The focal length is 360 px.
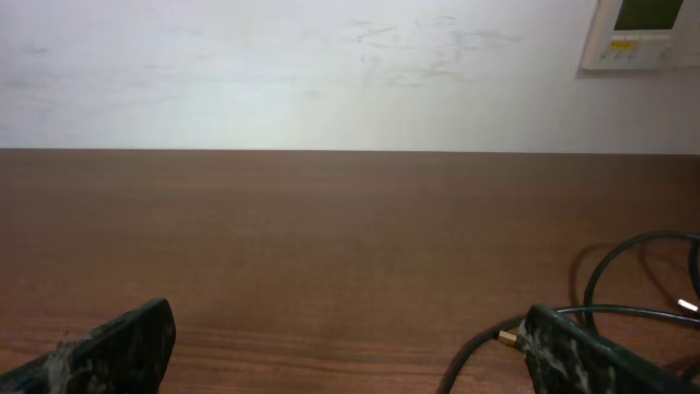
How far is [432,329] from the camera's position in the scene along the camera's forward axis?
0.971 feet

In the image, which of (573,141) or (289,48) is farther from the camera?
(573,141)

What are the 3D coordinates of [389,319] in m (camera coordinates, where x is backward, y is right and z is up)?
(-0.307, 0.037, -0.107)

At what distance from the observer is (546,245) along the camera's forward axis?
0.391 m

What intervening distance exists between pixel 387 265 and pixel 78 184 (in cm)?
49.2

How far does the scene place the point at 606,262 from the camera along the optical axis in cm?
33.9

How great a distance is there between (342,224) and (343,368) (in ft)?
0.623

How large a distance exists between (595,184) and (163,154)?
703 mm

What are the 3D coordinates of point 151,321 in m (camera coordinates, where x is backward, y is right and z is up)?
(-0.085, -0.047, -0.030)

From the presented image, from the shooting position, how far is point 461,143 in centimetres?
62.1

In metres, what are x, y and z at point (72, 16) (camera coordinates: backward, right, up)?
(-0.549, -0.428, 0.279)

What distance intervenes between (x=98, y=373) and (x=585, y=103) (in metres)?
0.694

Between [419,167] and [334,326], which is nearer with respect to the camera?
[334,326]

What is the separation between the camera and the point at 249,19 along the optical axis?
0.541 metres

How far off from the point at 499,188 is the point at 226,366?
0.413 m

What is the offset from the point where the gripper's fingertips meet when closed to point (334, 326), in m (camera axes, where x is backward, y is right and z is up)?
(-0.206, -0.011, -0.077)

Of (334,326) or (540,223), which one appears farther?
(540,223)

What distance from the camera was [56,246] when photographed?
40.6 centimetres

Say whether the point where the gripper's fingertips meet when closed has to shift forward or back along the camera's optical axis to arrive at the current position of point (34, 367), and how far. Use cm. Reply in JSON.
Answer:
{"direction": "back", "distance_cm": 3.3}

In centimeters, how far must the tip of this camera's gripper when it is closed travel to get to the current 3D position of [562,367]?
5.1

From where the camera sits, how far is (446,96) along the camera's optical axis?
58.3 cm

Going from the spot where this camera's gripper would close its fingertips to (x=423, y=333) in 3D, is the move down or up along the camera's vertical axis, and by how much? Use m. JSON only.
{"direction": "down", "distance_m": 0.079}

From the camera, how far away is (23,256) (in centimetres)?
39.1

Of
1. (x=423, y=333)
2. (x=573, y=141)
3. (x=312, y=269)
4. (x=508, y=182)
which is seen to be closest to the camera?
(x=423, y=333)

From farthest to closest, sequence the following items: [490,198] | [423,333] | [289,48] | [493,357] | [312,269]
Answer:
[289,48] > [490,198] > [312,269] > [423,333] > [493,357]

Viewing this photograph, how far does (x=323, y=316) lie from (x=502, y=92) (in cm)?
46.8

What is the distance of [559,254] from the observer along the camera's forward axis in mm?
377
